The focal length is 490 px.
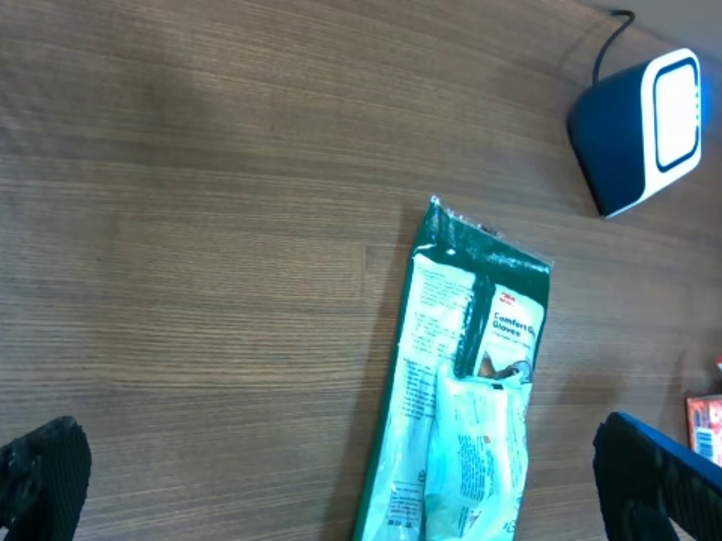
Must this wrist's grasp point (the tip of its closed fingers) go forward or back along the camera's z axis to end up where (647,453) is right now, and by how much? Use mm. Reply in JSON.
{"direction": "back", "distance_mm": 17}

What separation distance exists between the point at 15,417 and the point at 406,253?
261mm

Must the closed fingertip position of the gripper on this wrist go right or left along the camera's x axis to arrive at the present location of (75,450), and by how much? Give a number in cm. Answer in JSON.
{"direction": "left", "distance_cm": 4.9}

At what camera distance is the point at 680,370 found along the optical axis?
0.49 m

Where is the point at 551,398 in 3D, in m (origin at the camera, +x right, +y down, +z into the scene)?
(0.157, 0.107, 0.408)

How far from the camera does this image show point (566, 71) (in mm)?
479

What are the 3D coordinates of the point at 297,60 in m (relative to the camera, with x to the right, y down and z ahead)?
(-0.046, -0.151, 0.350)

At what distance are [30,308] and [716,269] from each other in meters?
0.63

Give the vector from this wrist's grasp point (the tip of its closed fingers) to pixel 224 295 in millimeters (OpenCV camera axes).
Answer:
(-81, -18, 208)

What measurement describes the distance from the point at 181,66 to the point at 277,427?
0.24 m

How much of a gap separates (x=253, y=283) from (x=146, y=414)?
0.325 feet

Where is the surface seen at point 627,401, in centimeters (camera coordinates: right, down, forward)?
(24.2, 12.0, 44.9)

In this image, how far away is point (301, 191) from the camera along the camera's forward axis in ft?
1.10

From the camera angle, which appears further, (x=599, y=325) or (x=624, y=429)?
(x=599, y=325)

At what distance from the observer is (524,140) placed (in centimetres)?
43.9

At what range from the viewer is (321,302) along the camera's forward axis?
0.33 meters

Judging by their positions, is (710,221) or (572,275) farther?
(710,221)

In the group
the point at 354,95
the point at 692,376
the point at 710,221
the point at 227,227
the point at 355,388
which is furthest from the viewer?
the point at 710,221

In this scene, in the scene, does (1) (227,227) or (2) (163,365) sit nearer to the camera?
(2) (163,365)

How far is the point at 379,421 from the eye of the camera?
32.7 centimetres

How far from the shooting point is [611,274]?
46.5cm

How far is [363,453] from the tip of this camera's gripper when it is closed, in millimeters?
249

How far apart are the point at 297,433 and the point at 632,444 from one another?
0.837 ft

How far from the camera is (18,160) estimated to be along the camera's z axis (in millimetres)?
264

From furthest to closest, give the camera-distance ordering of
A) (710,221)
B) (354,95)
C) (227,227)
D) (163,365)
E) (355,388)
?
1. (710,221)
2. (354,95)
3. (355,388)
4. (227,227)
5. (163,365)

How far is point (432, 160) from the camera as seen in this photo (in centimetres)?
39.0

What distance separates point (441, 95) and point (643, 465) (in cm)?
37.1
